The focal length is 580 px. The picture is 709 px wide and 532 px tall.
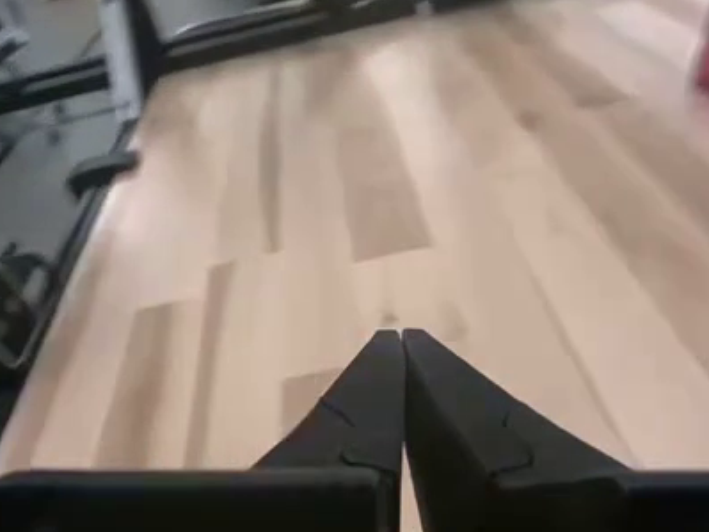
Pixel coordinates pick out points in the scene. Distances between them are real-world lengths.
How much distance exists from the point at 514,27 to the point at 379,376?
551mm

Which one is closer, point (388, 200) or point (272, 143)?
point (388, 200)

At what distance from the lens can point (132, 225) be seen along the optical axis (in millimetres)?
411

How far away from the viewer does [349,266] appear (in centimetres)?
33.0

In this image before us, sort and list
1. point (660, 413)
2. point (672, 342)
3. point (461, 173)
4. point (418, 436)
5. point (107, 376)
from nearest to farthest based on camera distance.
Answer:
point (418, 436) < point (660, 413) < point (672, 342) < point (107, 376) < point (461, 173)

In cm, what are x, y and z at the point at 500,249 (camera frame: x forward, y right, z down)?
(31.5, 7.9, -0.9)

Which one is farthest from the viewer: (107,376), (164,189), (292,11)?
(292,11)

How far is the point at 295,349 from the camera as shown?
288mm

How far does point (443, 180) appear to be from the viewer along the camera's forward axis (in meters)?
0.377

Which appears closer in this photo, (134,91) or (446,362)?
(446,362)

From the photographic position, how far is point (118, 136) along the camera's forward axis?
0.539m

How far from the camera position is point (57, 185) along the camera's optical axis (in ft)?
7.664

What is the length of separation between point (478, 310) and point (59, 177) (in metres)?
2.508

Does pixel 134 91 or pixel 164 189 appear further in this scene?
pixel 134 91

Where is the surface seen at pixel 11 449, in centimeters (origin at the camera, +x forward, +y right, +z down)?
(27.3, -16.4, 8.7)

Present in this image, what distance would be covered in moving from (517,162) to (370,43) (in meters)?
0.288

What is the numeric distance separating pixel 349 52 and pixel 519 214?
328 millimetres

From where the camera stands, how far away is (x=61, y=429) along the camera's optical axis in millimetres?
277

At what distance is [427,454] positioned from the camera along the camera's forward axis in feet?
0.275

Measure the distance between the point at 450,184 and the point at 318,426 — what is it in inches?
12.52

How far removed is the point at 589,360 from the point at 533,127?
20.9 cm

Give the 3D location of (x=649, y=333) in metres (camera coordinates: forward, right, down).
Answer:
(0.256, 0.129, 0.030)

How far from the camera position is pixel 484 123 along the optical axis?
424mm
